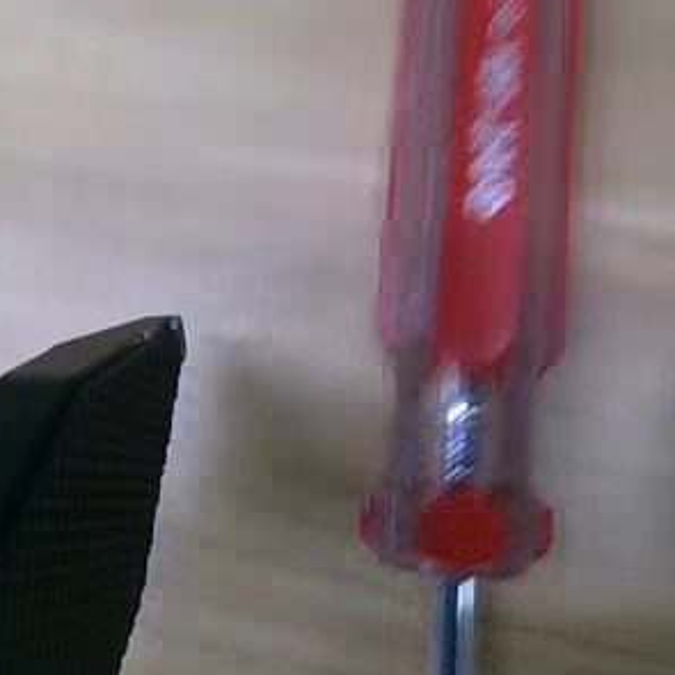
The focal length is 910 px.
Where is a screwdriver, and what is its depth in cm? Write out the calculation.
Location: (472, 250)
Edge pixels: (382, 327), (562, 339)
Span in pixels = sqrt((562 - 382)^2 + (339 - 327)^2) = 180 px
Actual span: about 2.2 cm
Depth = focal length * actual span / span in pixels = 910 * 2.2 / 180 = 11.1 cm
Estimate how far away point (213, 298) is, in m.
0.12
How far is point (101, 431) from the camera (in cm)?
7.8
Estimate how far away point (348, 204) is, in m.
0.12
